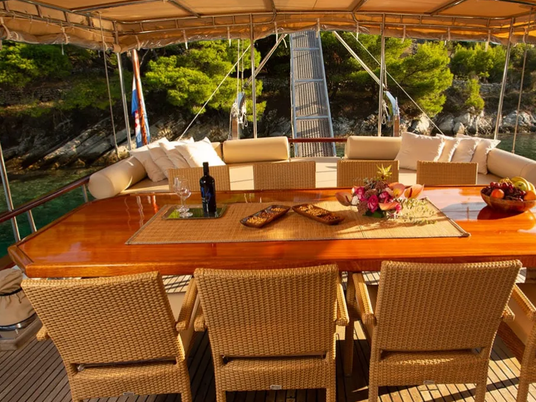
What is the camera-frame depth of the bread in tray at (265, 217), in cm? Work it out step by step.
Opposite edges: (245, 226), (288, 205)
Actual size across the line of sight: about 23.0 cm
Size in pixels = sqrt((288 - 245)^2 + (226 - 205)^2) = 48 px
Focal length: about 430 px
Distance from the camera = focal length * actual size / size in pixels = 430 * 23.0 / 48 = 206.0 cm
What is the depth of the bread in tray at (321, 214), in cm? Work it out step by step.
Opposite edges: (293, 205), (341, 222)
Actual size across the line of sight: about 24.7 cm
Size in pixels = sqrt((341 - 293)^2 + (222 - 205)^2) = 51 px
Distance from the camera = focal length * actual size / size in pixels = 430 * 24.7 / 51 = 208.3 cm
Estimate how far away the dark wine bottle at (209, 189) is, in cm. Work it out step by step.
Opposite edges: (205, 162), (210, 217)
Actual size across the line of sight: about 27.8 cm
Size in pixels = sqrt((210 - 205)^2 + (217 - 162)^2) = 55 px
Distance from the camera = focal length * actual size / size in pixels = 430 * 27.8 / 55 = 217.3 cm
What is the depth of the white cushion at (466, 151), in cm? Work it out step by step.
Opposite edges: (467, 137), (462, 162)
Actual size across the line of sight: about 27.7 cm
Size in pixels = sqrt((467 - 462)^2 + (162 - 137)^2) = 25 px
Distance from the camera = focal length * actual size / size in pixels = 430 * 27.7 / 25 = 476.4 cm
